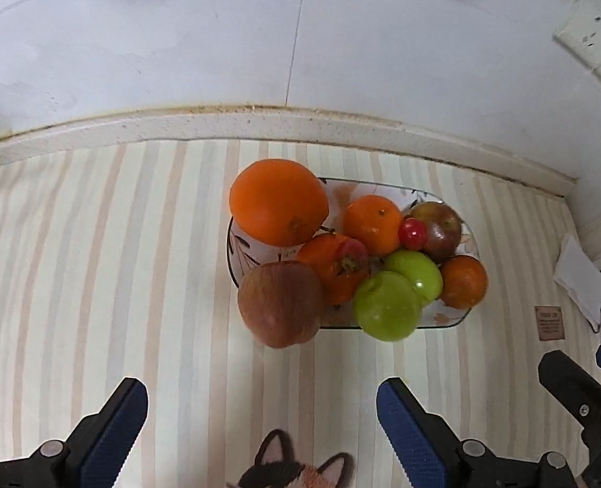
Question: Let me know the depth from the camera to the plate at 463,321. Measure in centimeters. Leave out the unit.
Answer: 33

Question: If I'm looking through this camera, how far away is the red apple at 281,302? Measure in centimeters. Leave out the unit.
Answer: 22

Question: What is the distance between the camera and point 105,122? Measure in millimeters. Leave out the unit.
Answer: 325

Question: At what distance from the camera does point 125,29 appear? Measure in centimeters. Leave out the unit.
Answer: 23

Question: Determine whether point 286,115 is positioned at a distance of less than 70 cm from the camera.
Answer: Yes

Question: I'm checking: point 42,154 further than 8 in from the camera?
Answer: Yes

